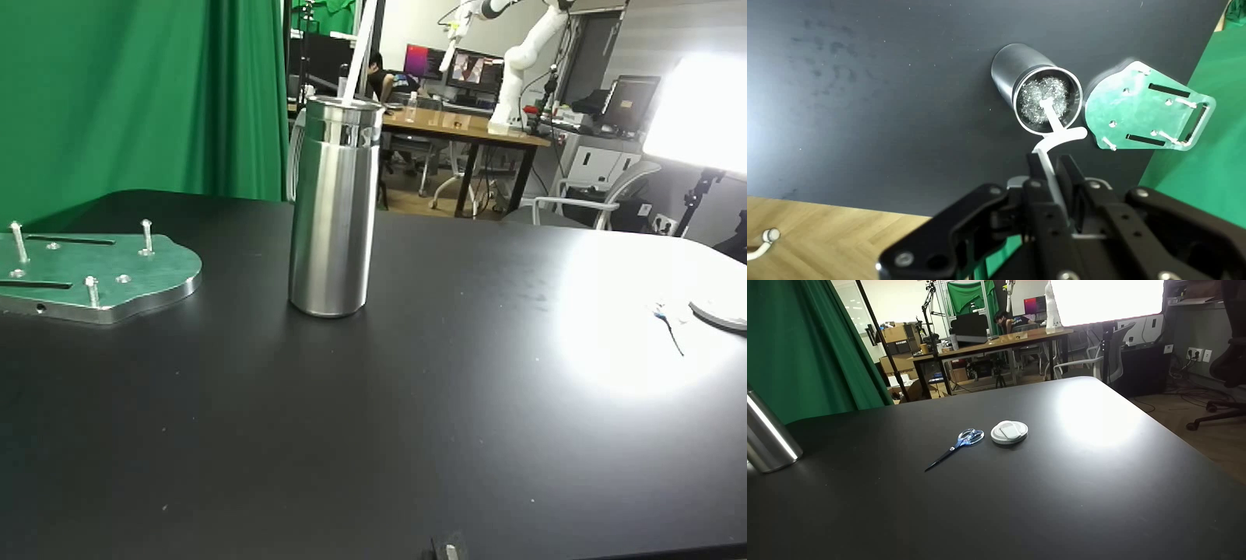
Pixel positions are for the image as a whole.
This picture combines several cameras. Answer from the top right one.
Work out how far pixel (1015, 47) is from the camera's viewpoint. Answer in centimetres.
50.0
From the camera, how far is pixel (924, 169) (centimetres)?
62.0
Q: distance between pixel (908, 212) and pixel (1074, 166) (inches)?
23.1
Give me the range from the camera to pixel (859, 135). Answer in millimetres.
574
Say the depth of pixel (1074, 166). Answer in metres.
0.150
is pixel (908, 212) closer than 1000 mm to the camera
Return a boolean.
true
